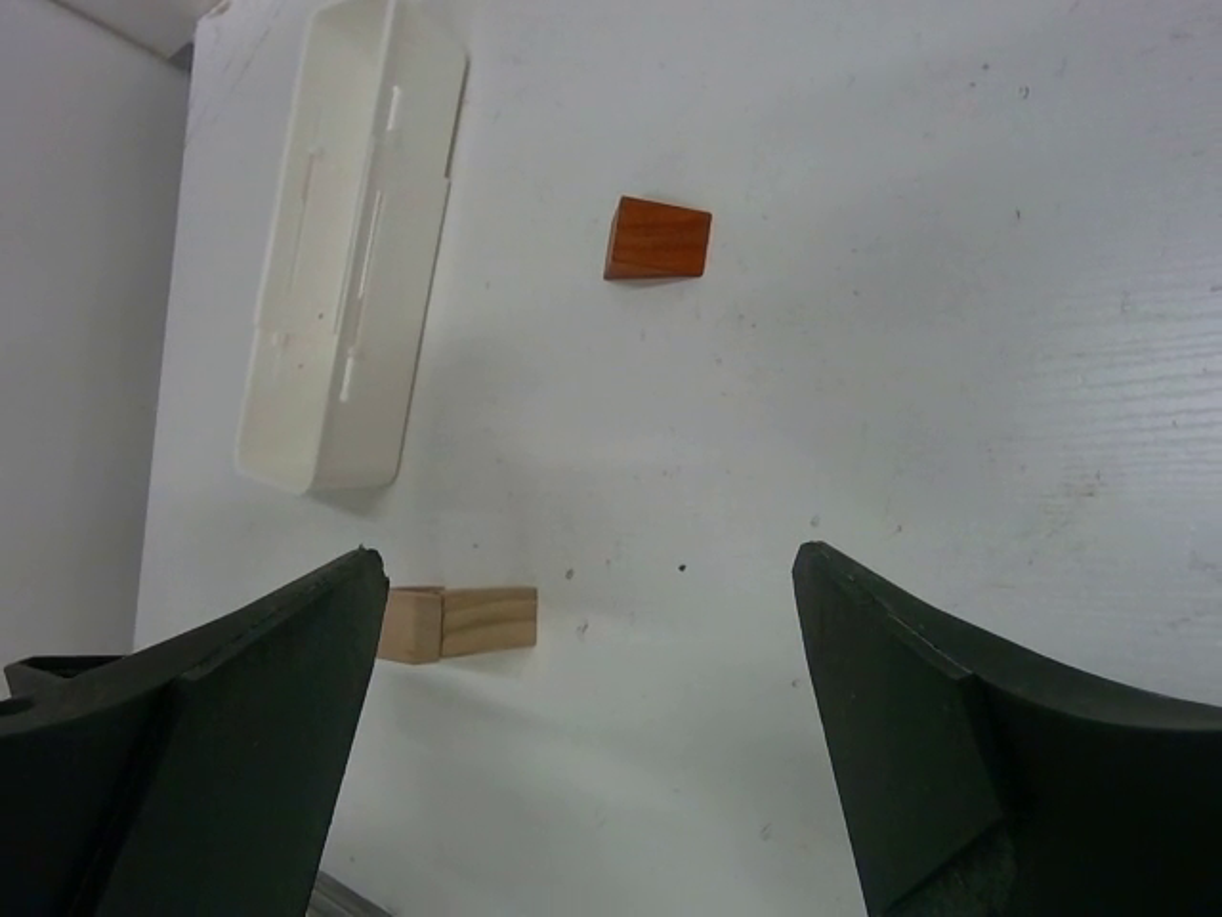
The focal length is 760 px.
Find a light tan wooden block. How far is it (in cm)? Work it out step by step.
Position in the image: (482, 619)
Endpoints: (488, 590), (490, 651)
Span in the image = √((490 - 488)² + (651 - 590)²) = 61 px
True span ≈ 2.9 cm
Depth = focal length · true span / span in the image = 760 · 2.9 / 61 = 36.1 cm
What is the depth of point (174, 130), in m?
0.81
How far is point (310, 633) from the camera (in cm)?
11.3
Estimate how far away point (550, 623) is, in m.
0.37
